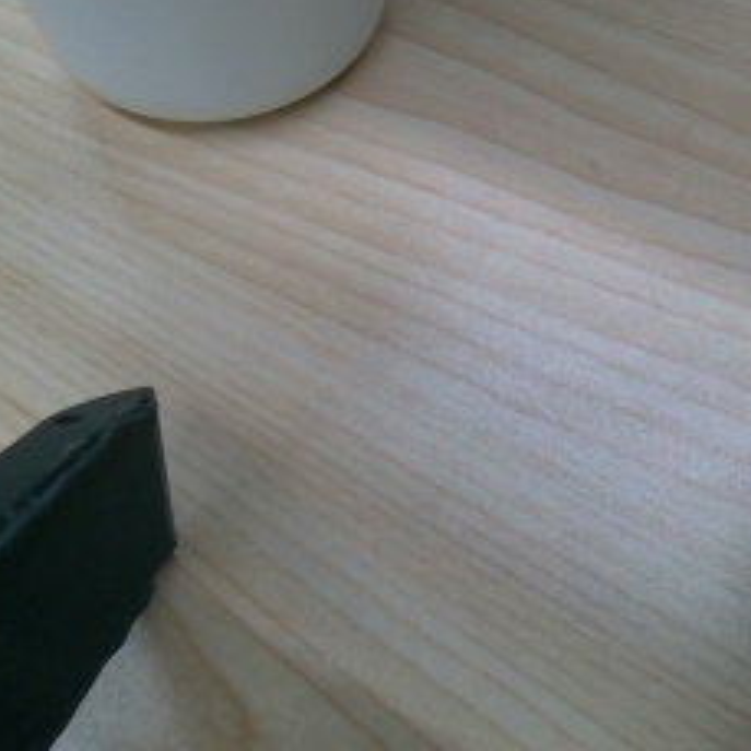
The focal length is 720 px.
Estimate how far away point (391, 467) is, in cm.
10.3
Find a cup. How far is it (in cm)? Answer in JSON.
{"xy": [201, 40], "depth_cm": 11.3}
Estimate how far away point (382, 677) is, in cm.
9.0
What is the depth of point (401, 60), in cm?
13.9
